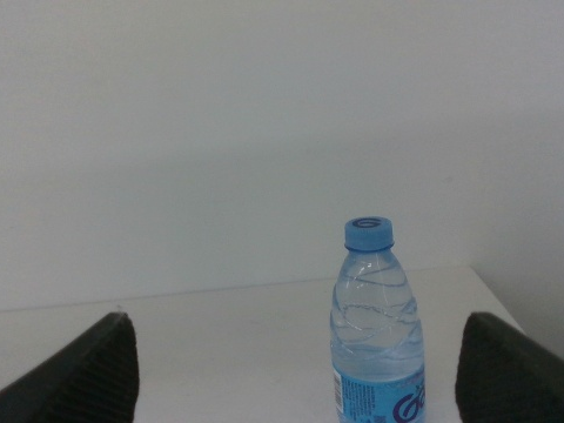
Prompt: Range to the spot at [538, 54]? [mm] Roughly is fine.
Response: 588 millimeters

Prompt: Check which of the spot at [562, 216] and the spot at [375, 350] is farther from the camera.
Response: the spot at [562, 216]

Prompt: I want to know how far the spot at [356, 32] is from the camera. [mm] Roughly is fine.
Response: 575 millimeters

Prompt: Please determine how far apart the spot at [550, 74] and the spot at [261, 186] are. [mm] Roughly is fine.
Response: 341 millimeters

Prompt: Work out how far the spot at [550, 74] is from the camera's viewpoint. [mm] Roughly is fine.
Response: 595 millimeters

